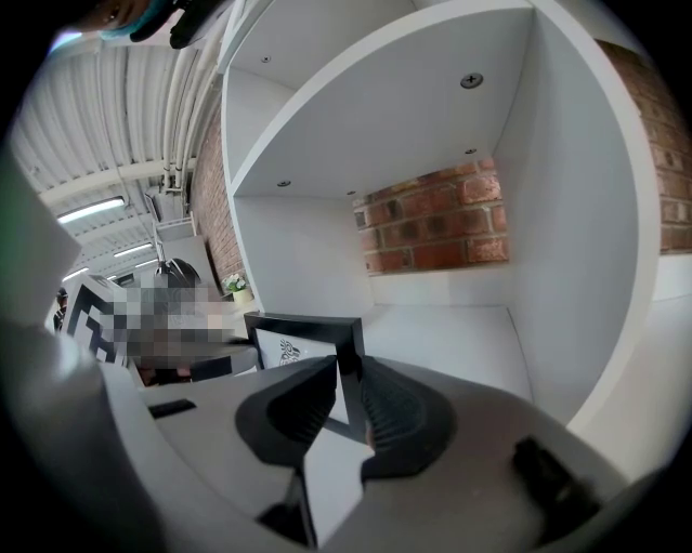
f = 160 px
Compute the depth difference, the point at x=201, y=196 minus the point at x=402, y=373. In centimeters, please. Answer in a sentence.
It's 137.9 centimeters farther away.
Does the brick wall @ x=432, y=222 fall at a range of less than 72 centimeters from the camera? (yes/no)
Yes
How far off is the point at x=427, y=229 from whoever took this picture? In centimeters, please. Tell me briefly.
Around 32.6 centimeters.
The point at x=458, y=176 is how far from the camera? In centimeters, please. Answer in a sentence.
It's roughly 25.4 centimeters from the lens.
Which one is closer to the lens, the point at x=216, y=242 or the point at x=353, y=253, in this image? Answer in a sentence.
The point at x=353, y=253 is closer.
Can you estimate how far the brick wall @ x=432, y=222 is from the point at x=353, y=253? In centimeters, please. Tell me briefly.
Around 18.4 centimeters.
